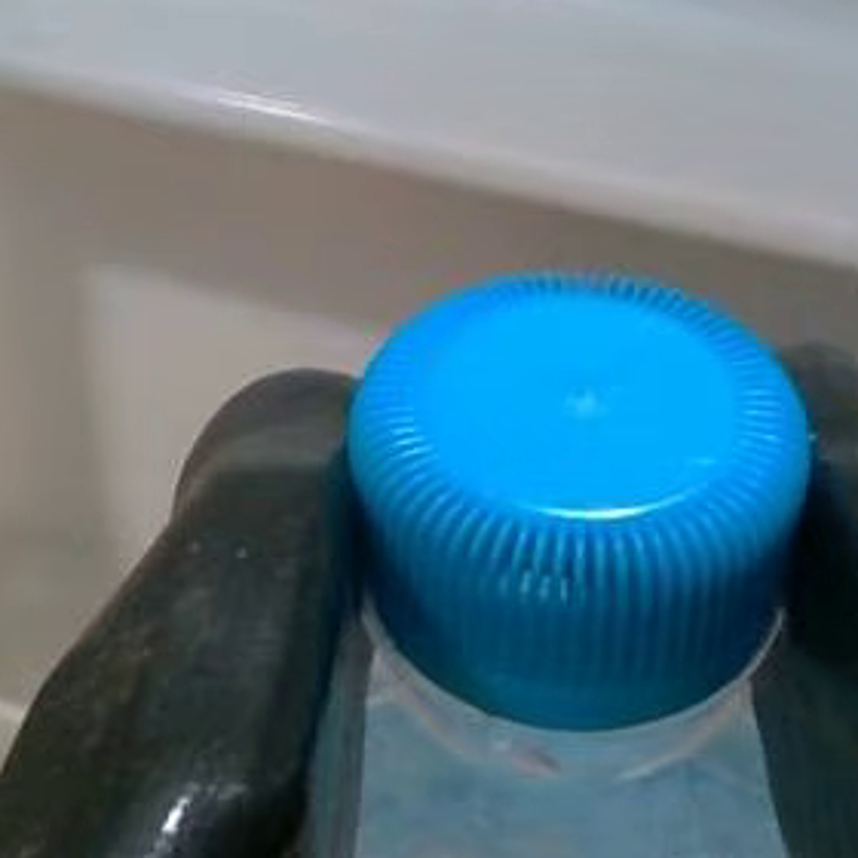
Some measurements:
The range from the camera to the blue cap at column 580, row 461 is 7.5 cm.
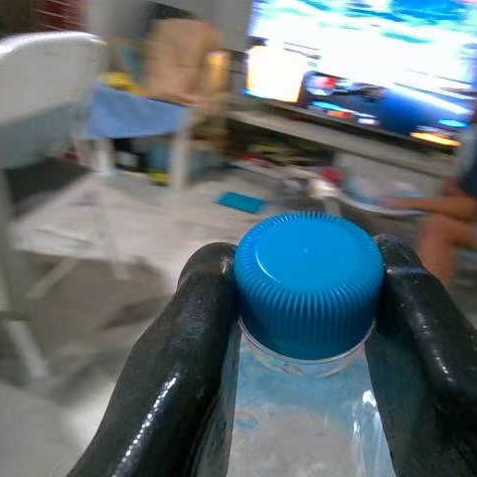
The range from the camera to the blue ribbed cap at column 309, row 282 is 7.3 cm.
